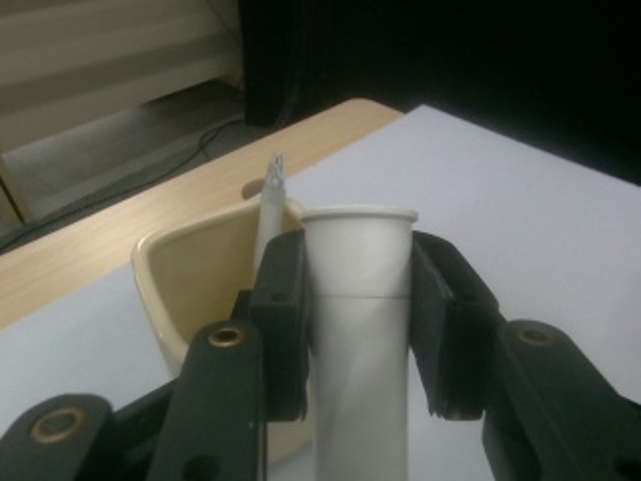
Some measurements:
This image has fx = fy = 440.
Q: What depth would a depth sensor at the camera report for pixel (235, 257)?
A. 33.7 cm
B. 21.7 cm
A: B
Q: What depth would a depth sensor at the camera report for pixel (361, 69)?
A. 173.6 cm
B. 262.6 cm
C. 75.9 cm
D. 114.8 cm
A: D
Q: What depth would a depth sensor at the camera report for pixel (339, 281)?
A. 12.1 cm
B. 8.0 cm
A: B
Q: What depth would a depth sensor at the camera report for pixel (157, 139)?
A. 281.4 cm
B. 108.1 cm
C. 174.5 cm
A: C
Q: What depth would a depth sensor at the camera report for pixel (163, 81)?
A. 78.2 cm
B. 147.9 cm
A: B
Q: What depth would a depth sensor at the camera report for pixel (349, 37)?
A. 115.9 cm
B. 499.2 cm
C. 240.5 cm
D. 55.8 cm
A: A
Q: From the camera, how far is pixel (319, 295)?
A. 13.7 cm
B. 8.2 cm
C. 4.9 cm
A: B
